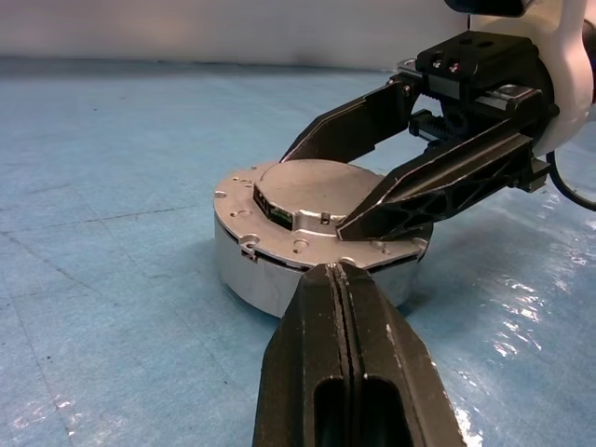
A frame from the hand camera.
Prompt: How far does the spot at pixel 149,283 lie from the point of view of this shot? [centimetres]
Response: Approx. 15.6 cm.

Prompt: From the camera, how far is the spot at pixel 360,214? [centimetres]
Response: Approx. 12.9 cm.

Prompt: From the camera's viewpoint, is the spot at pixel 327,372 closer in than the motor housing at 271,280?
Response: Yes.

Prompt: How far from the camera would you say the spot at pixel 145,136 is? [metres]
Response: Approx. 0.299 m.

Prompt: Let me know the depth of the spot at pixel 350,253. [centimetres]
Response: Approx. 12.7 cm.

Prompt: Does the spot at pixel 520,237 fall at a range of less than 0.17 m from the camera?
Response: No.

